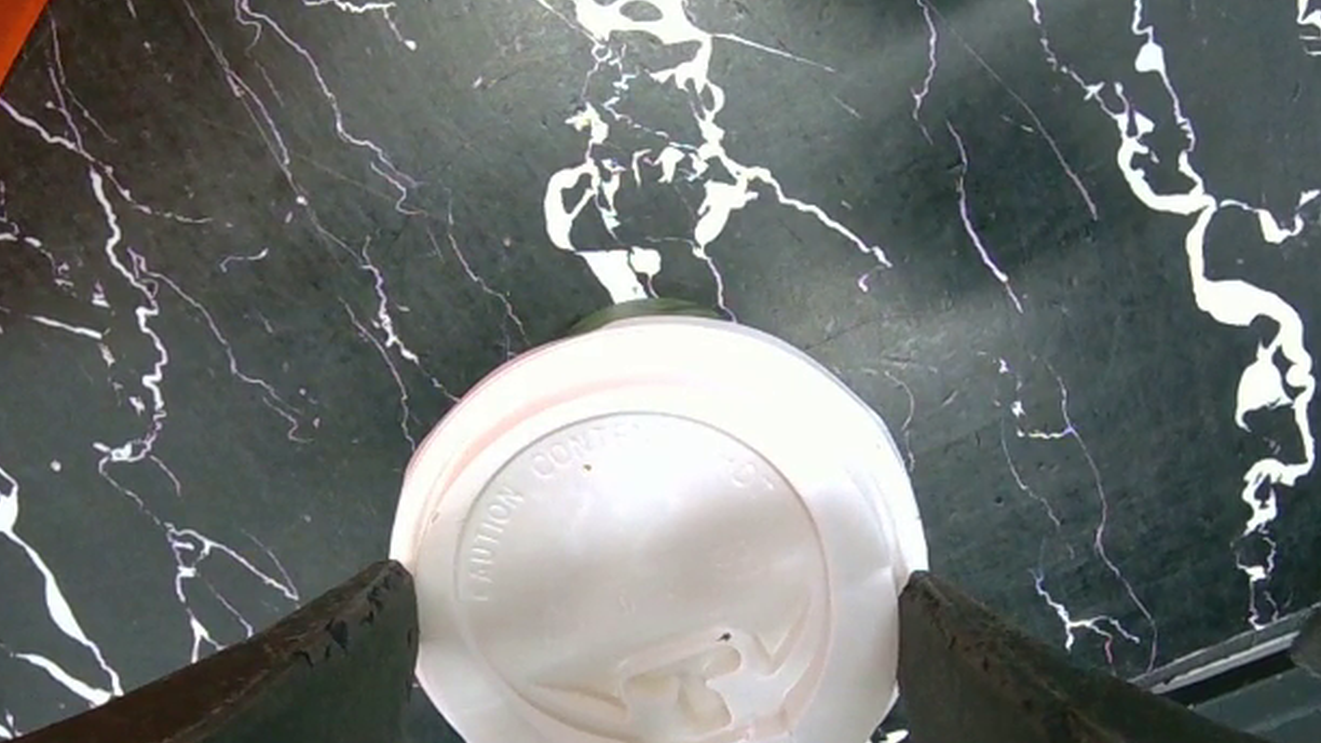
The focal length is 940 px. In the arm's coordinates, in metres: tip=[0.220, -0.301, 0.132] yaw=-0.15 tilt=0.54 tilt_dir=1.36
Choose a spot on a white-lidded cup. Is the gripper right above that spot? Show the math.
White-lidded cup: at (657, 573)
Going straight down, the gripper lands at: (654, 584)
Offset right in the image ~ 0.001 m
Offset up in the image ~ 0.003 m
Image right, in the arm's axes = (cos(yaw), sin(yaw)) = (cos(-0.15), sin(-0.15)) = (0.989, -0.149)
Image up, in the arm's axes = (-sin(yaw), cos(yaw)) = (0.149, 0.989)
Move = offset right * image right + offset up * image up = 0.001 * (0.989, -0.149) + 0.003 * (0.149, 0.989) = (0.001, 0.003) m
Target = tip + move = (0.220, -0.301) + (0.001, 0.003) = (0.221, -0.298) m
Distance to move = sqrt(0.001**2 + 0.003**2) = 0.003 m
Lined up (within 0.02 m)? 0.003 < 0.02, so yes
